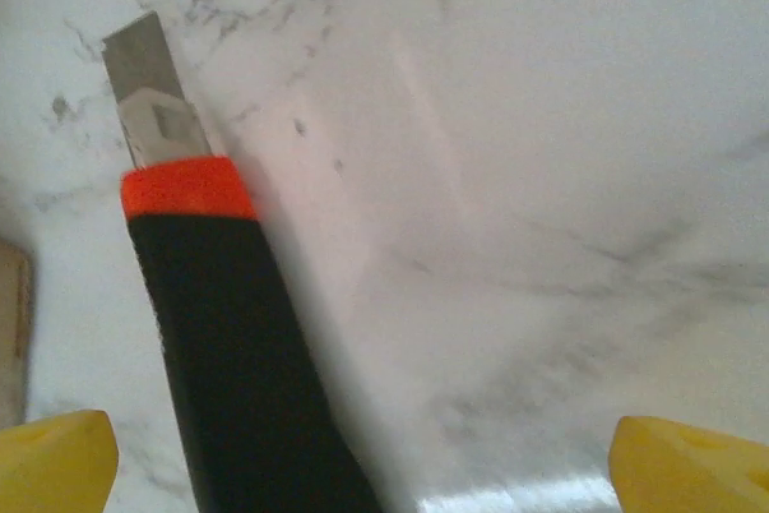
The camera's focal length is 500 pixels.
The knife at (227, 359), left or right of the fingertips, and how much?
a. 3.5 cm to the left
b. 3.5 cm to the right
a

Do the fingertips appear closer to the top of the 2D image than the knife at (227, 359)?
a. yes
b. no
b

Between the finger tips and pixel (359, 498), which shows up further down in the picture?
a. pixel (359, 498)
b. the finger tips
a

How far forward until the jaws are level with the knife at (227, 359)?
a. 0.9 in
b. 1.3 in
b

